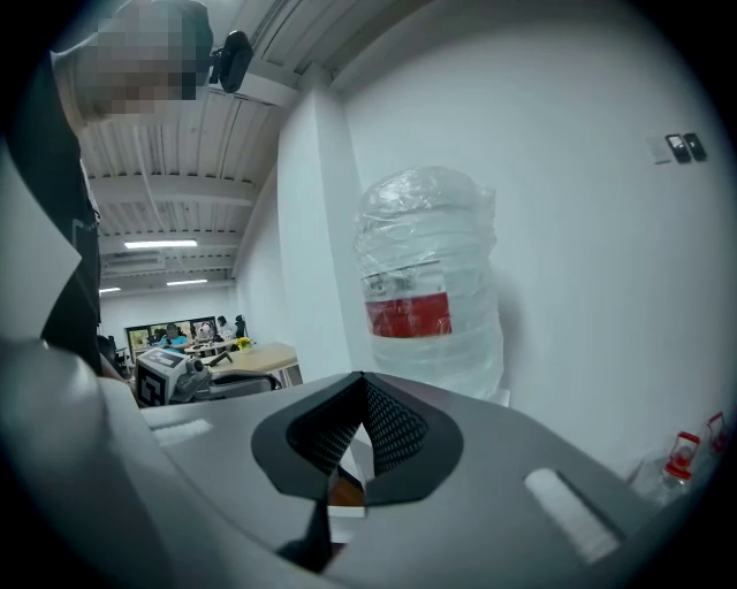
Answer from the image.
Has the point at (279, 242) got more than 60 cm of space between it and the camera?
Yes.
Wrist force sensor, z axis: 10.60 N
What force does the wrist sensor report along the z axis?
The wrist sensor reports 10.60 N along the z axis.
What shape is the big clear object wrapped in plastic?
Roughly a cylinder with a rounded top
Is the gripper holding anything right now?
No, nothing can be seen held between its black jaws.
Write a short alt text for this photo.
A wide-angle gripper view of a white-walled room with a large plastic-wrapped water bottle against the wall and people at desks in the distance.
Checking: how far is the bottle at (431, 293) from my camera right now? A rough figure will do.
Approximately 23 cm.
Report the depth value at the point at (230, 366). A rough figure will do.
Approximately 109 cm.
